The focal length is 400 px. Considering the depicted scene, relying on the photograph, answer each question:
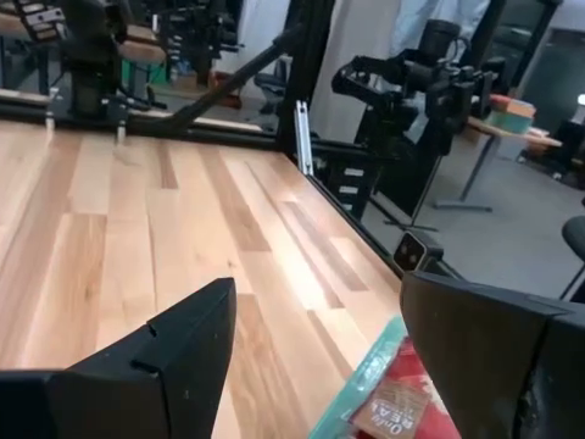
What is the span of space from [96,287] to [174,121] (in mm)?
477

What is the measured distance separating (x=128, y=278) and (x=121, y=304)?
44 mm

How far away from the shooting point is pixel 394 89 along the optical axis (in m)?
0.85

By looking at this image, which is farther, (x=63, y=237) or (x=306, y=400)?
(x=63, y=237)

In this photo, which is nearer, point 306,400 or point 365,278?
point 306,400

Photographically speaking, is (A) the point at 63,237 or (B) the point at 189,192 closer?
(A) the point at 63,237

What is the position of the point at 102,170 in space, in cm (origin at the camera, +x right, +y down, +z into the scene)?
(-27.6, -7.2, 56.5)

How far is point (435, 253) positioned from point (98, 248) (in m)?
0.36

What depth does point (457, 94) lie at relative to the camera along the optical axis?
0.82m

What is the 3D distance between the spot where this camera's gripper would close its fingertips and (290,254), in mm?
374

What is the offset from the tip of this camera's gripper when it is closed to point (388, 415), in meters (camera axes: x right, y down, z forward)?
(0.042, 0.080, 0.091)

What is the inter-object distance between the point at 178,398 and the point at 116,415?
19mm

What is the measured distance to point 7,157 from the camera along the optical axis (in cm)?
52.9

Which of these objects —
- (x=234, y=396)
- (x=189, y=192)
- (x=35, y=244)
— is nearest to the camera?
(x=234, y=396)

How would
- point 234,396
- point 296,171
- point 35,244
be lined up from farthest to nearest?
point 296,171 → point 35,244 → point 234,396

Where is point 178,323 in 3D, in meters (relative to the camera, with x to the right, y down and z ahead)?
(-0.022, 0.020, 0.076)

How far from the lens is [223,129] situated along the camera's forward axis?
80.7 centimetres

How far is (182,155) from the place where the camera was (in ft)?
2.30

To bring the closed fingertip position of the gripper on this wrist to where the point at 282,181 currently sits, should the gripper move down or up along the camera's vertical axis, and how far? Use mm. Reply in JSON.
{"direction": "up", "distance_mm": 88}

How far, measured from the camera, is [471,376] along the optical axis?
72mm

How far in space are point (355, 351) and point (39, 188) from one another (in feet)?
1.38

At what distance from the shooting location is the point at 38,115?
2.137 feet

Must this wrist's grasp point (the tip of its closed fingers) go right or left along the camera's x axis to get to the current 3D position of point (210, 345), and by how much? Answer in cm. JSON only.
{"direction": "left", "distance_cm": 2.4}

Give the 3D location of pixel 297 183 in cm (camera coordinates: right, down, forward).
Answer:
(0.9, -6.5, 71.9)

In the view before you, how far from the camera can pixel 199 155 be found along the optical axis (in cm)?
72.5

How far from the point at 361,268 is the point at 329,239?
72 millimetres

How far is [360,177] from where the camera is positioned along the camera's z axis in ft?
3.11
